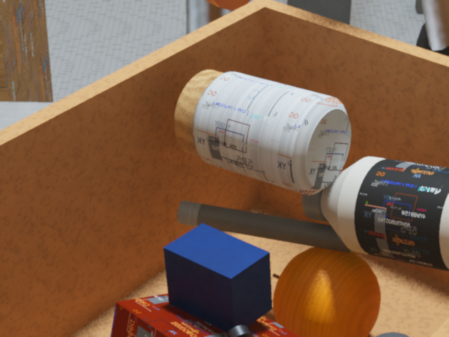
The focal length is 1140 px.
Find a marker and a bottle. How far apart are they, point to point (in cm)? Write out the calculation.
Marker: at (261, 225), depth ≈ 73.1 cm
Bottle: at (389, 210), depth ≈ 66.0 cm
Difference across the image ≈ 7.2 cm
Depth difference = 73.1 - 66.0 = 7.1 cm
Distance = sqrt(difference across the image^2 + depth difference^2) = sqrt(7.2^2 + 7.1^2) = 10.1 cm
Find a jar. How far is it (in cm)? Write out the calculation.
Pixel: (264, 130)
Edge pixels: (177, 101), (347, 154)
Size in the image = sqrt((347 - 177)^2 + (154 - 101)^2) = 178 px
Real size ≈ 11.1 cm
Distance from the camera = focal length * real size / size in the image = 1140 * 11.1 / 178 = 71.1 cm
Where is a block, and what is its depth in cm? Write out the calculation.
Pixel: (218, 278)
Edge pixels: (164, 256), (271, 302)
Size in the image = sqrt((271 - 164)^2 + (302 - 256)^2) = 116 px
Real size ≈ 6.6 cm
Distance from the camera = focal length * real size / size in the image = 1140 * 6.6 / 116 = 64.9 cm
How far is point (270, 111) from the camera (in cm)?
67.8
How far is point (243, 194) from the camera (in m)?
0.880
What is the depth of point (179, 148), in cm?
79.2
